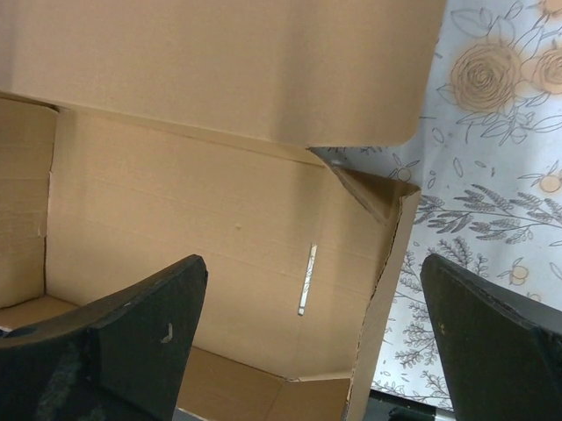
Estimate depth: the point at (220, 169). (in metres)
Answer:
About 0.303 m from the camera.
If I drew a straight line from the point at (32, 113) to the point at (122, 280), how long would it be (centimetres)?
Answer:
That's roughly 16.0 cm.
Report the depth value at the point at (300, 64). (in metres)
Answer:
Roughly 0.210 m.
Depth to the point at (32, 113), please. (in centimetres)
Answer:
Around 33.5 cm.
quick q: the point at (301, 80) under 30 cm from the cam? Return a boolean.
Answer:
true
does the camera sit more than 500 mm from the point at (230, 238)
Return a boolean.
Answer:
false
